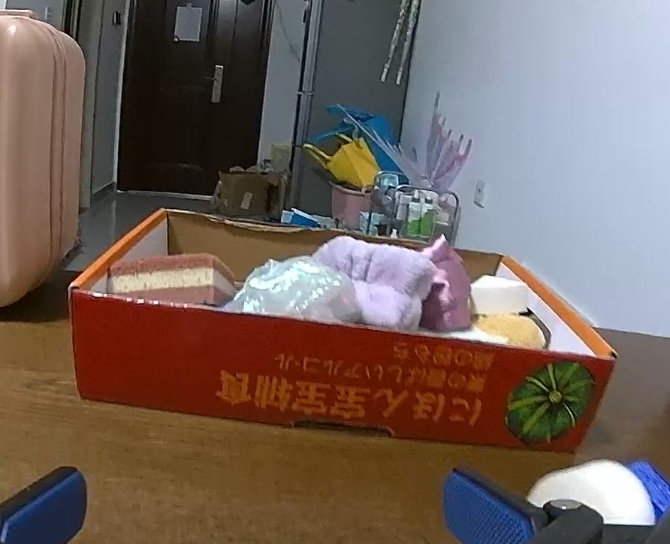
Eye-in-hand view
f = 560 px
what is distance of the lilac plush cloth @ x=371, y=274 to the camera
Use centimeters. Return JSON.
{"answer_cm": 35}
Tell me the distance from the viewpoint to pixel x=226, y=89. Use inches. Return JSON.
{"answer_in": 175}
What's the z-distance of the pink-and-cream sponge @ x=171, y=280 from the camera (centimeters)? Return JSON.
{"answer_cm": 34}
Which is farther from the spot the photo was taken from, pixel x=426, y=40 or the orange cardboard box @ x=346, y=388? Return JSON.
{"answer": "pixel x=426, y=40"}
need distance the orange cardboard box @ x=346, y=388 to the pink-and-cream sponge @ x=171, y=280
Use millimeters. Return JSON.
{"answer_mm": 126}
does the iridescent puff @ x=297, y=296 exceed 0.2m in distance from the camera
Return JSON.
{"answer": true}
